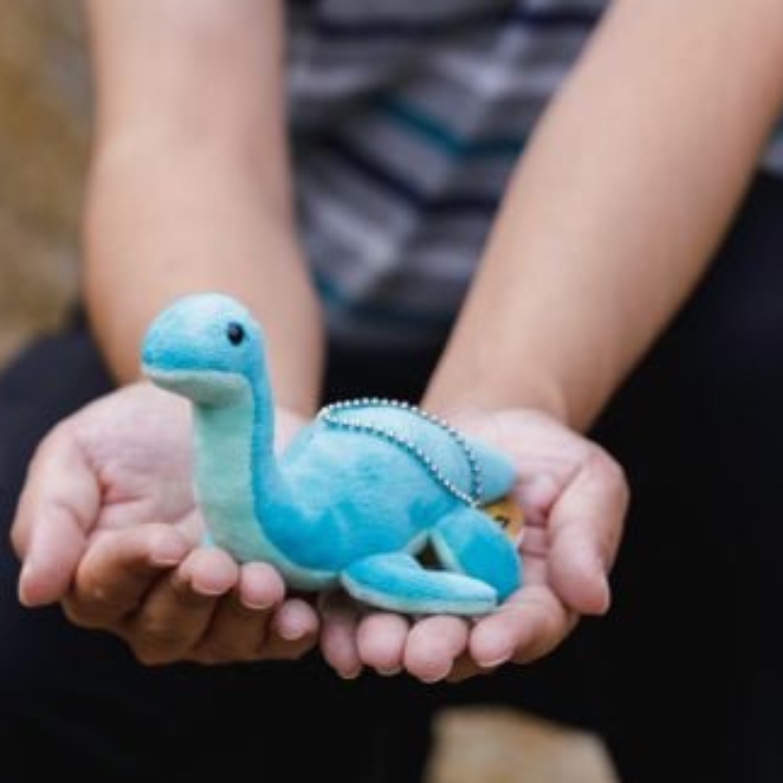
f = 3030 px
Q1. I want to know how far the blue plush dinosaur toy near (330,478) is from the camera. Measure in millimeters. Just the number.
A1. 893

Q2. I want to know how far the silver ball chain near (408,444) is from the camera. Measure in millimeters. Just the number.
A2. 900

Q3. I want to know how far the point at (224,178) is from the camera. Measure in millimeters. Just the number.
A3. 1104

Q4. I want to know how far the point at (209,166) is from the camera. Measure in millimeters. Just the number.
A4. 1107

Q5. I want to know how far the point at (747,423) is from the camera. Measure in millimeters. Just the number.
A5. 1035

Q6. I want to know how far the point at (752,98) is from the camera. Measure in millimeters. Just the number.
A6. 1027

